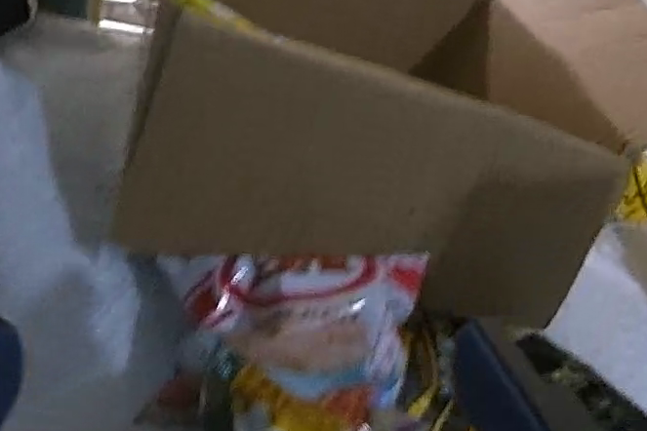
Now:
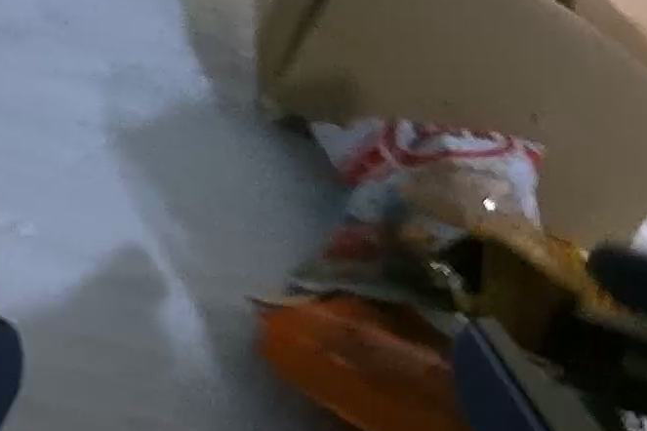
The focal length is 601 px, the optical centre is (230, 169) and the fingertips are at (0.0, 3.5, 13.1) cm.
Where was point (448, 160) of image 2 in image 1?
[287, 306]
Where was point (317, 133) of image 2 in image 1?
[163, 266]
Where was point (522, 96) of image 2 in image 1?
[392, 191]
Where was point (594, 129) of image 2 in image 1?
[486, 205]
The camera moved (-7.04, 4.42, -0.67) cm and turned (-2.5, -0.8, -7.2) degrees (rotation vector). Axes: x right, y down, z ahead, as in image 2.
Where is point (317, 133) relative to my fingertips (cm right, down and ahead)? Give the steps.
Match in image 1: (163, 266)
Lens distortion: small
Corrected for the turn = (163, 266) rotated by (2.5, 0.8, 7.2) degrees = (162, 231)
Shift in x = 162 - 317 = -155 px
Pixels from centre = 162 - 230 = -68 px
Depth = (focal length · move right - pixels from centre · move ahead) / shift = (601 · (-7.04) - (-68) · (-0.67)) / (-155) = (-4231.04 - 45.56) / (-155) = -4276.6 / (-155) = 27.6 cm
Right of the camera = (x - centre x) · depth / focal length = (317 - 230) · 27.6 / 601 = 4.0 cm
Down from the camera = (y - centre y) · depth / focal length = (133 - 169) · 27.6 / 601 = -1.7 cm
From the fingertips = (right, down, depth) - fingertips = (4.0, -1.7, 27.6) - (0.0, 3.5, 13.1) = (4.0, -5.2, 14.5) cm
Between the fingers? no
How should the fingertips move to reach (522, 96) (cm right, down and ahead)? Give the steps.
Match in image 1: (392, 191)
Lens distortion: too large to triangulate
Estimated depth ≈ 27.3 cm
Right of the camera ≈ 14.6 cm
Down from the camera ≈ -3.7 cm
From the fingertips = (right, down, depth) - fingertips = (14.6, -3.7, 27.3) - (0.0, 3.5, 13.1) = (14.6, -7.2, 14.2) cm
Between the fingers? no
